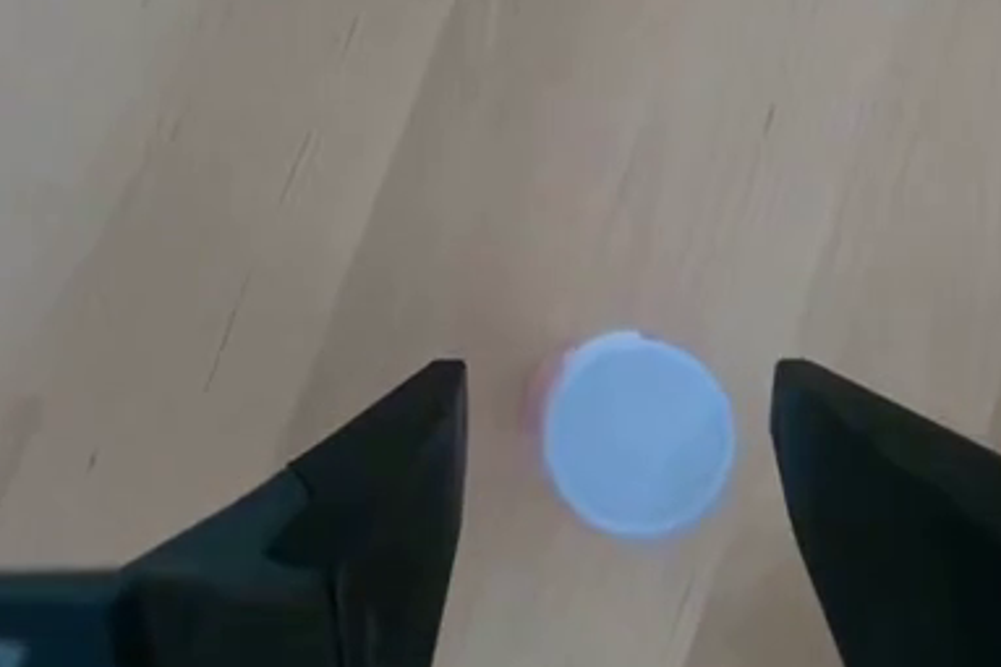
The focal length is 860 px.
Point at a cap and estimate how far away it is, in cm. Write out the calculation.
Location: (639, 435)
Edge pixels: (541, 403), (730, 472)
Size in the image = √((730 − 541)² + (472 − 403)²) = 201 px
True size ≈ 2.8 cm
Depth = focal length × true size ÷ size in the image = 860 × 2.8 ÷ 201 = 12.0 cm
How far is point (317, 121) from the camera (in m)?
0.177
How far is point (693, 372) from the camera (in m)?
0.118
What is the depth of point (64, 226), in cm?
17.0
